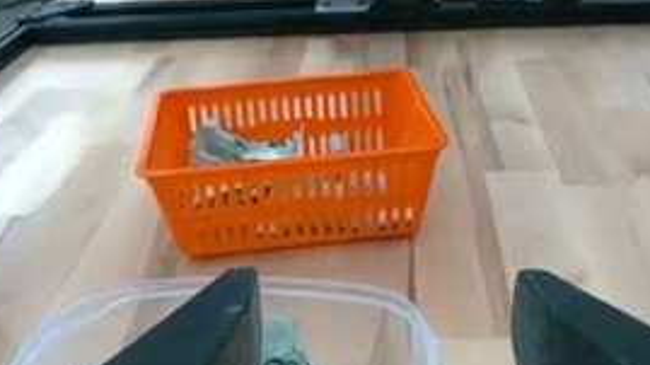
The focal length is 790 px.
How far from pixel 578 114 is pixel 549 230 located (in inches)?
5.45

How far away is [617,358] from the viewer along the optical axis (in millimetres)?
78

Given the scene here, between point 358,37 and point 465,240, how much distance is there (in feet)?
1.046

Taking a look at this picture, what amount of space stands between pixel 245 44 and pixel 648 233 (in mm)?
387

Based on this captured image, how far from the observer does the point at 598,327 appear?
8.6cm

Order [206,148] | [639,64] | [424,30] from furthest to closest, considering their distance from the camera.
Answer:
1. [424,30]
2. [639,64]
3. [206,148]

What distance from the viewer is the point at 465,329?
34.9 cm

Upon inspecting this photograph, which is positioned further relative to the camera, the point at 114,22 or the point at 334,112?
the point at 114,22

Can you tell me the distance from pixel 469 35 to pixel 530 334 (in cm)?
57.9

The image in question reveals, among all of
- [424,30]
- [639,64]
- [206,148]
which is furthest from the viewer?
[424,30]

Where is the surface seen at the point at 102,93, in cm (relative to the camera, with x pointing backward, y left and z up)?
(-59.0, 16.9, 6.8)

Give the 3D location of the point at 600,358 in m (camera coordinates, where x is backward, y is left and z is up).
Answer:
(-0.081, -0.028, -0.018)

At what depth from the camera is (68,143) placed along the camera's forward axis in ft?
1.719

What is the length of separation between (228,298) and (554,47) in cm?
56.6

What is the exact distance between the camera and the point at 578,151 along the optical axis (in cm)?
48.0

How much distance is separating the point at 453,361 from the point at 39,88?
0.417 meters

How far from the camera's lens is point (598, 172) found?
1.509 feet

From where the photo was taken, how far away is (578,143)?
1.600ft

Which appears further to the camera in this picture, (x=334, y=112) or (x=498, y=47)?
(x=498, y=47)

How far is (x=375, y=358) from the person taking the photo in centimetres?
32.8

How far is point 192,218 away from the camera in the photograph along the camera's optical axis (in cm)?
39.0

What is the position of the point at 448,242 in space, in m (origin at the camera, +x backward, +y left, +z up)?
(-0.405, -0.063, -0.031)
